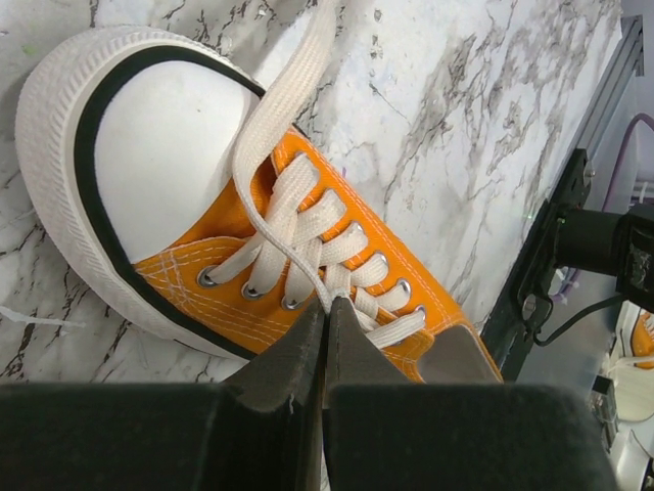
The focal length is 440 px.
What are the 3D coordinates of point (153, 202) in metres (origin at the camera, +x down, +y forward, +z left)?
(-0.012, 0.120, 0.046)

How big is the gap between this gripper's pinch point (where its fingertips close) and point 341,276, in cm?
1.8

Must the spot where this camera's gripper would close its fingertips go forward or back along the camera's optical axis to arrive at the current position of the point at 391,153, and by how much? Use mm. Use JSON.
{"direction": "forward", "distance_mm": 103}

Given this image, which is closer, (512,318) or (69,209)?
(69,209)

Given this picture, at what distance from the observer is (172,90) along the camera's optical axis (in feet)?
0.379

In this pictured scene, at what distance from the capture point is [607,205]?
1.944ft

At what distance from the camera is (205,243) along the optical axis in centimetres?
13.2

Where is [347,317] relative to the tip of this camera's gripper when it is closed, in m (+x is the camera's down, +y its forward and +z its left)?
(-0.001, -0.029, -0.005)

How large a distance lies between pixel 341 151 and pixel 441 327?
9.9 cm

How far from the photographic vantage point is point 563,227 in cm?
43.0

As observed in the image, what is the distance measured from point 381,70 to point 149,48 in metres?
0.147

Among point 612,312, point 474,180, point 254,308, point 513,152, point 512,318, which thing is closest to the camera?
point 254,308

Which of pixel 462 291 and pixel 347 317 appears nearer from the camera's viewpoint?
pixel 347 317

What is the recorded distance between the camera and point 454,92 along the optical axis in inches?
11.19

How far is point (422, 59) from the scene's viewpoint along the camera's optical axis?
25.5 cm

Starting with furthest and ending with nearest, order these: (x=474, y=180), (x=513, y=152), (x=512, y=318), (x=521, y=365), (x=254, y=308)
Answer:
(x=521, y=365), (x=512, y=318), (x=513, y=152), (x=474, y=180), (x=254, y=308)

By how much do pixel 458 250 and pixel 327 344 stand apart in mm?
243

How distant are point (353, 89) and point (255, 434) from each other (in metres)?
0.202

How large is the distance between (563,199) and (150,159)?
44.5 cm

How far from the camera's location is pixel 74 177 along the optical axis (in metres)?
0.110

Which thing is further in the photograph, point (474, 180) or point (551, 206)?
point (551, 206)

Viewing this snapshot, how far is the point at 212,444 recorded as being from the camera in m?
0.033

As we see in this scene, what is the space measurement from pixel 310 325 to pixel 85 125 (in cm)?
7.2

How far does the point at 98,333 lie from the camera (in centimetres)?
15.8

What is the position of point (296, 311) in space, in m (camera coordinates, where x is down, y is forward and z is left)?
(0.024, 0.165, 0.011)

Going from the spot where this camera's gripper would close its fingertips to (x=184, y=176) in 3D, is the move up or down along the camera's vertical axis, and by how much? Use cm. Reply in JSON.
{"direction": "up", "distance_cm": 3.9}

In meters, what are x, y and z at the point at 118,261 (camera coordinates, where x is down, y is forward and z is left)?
(0.004, 0.125, 0.057)
